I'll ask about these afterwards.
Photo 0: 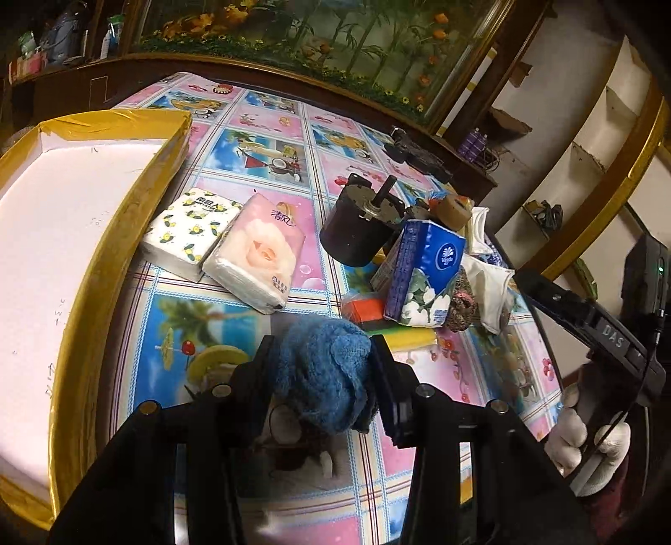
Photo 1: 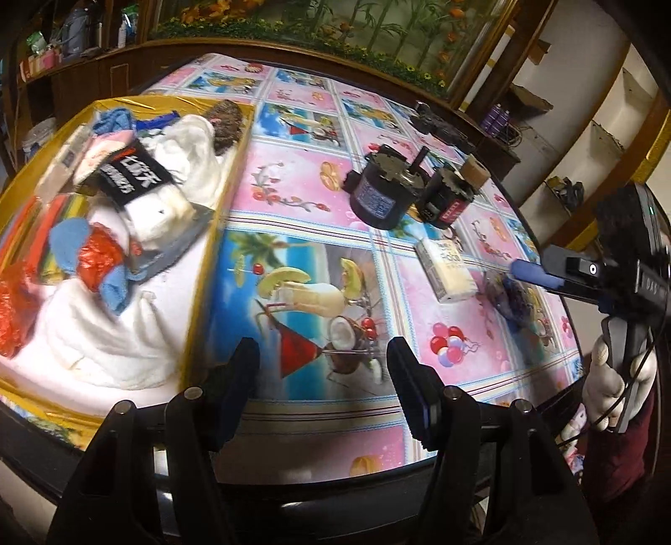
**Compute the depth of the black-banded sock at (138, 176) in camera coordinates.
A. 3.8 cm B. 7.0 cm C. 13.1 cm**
C. 13.1 cm

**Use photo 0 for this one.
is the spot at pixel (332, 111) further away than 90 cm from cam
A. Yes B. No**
B. No

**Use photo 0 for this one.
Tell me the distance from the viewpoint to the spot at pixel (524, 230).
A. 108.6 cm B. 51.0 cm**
A. 108.6 cm

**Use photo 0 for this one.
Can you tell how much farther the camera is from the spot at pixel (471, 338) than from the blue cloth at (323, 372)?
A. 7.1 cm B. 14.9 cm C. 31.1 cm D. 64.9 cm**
B. 14.9 cm

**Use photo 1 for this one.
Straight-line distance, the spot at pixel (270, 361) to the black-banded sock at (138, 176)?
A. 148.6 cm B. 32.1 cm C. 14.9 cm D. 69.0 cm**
C. 14.9 cm

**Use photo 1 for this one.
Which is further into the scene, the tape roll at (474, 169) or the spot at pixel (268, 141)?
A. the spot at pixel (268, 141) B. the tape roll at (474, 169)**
A. the spot at pixel (268, 141)

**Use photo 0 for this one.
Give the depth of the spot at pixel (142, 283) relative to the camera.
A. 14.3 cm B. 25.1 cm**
A. 14.3 cm

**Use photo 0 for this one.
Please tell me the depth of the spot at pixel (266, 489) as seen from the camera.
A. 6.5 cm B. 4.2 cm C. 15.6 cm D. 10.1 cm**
D. 10.1 cm

